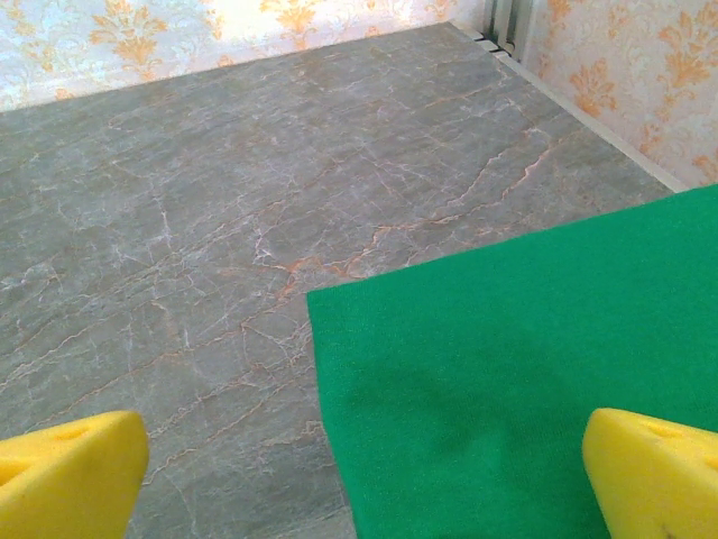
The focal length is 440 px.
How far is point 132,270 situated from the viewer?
0.226 m

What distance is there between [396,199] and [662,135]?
215 millimetres

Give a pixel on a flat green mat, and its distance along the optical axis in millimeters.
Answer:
[516,372], 114 millimeters

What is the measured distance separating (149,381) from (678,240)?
20.2 cm

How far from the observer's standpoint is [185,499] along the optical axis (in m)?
0.150

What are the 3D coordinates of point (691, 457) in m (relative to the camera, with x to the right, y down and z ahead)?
(0.052, 0.030, 0.069)

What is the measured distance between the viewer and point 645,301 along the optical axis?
12.5cm

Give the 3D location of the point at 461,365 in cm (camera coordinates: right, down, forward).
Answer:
(2.7, 2.7, 11.9)

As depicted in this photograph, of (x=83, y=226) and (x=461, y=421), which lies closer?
(x=461, y=421)

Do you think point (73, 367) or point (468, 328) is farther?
point (73, 367)

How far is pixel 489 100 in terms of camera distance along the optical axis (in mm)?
317

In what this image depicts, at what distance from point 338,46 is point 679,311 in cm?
36.7

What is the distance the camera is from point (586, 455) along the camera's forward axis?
0.094 m

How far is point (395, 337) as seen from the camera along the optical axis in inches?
5.00

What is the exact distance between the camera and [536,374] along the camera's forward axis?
0.113 m

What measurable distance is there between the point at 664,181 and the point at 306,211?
0.675ft

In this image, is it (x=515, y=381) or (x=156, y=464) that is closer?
(x=515, y=381)

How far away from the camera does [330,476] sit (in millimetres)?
152
